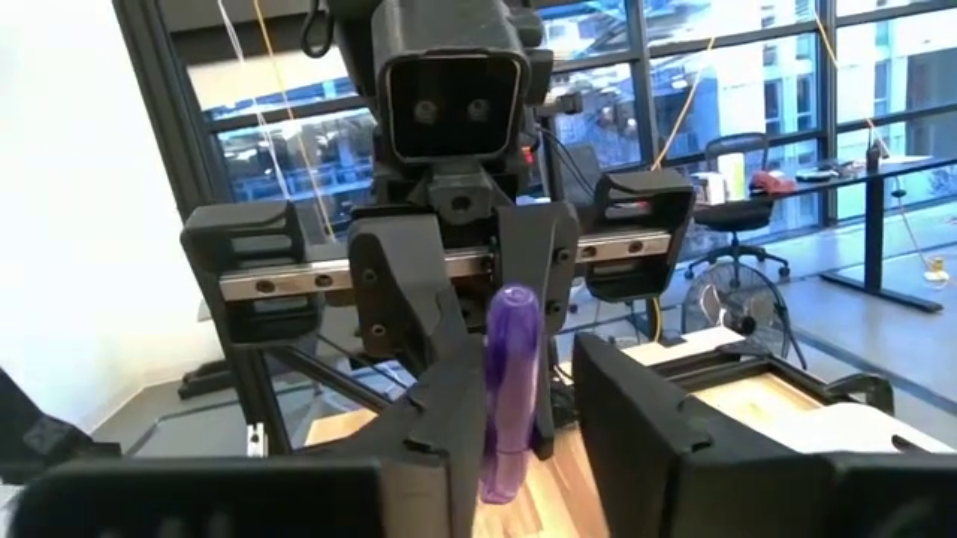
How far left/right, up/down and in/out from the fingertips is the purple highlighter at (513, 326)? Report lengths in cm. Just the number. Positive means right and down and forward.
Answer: [-0.5, -0.9, -0.6]
